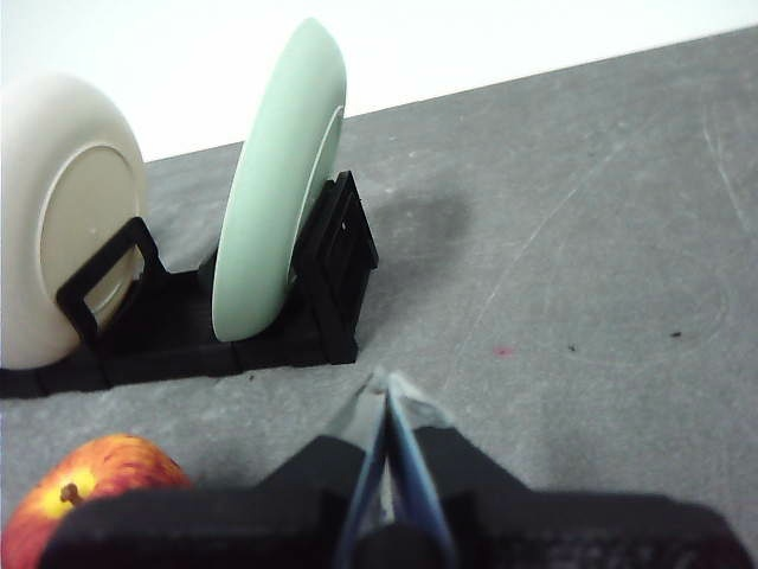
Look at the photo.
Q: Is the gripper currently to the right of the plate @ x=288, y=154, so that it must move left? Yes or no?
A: Yes.
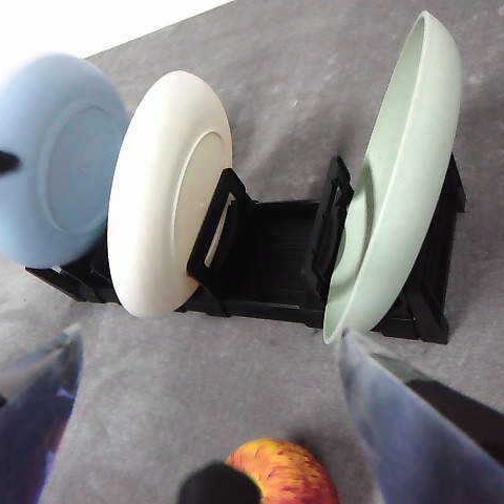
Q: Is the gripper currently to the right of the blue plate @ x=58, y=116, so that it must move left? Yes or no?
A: Yes.
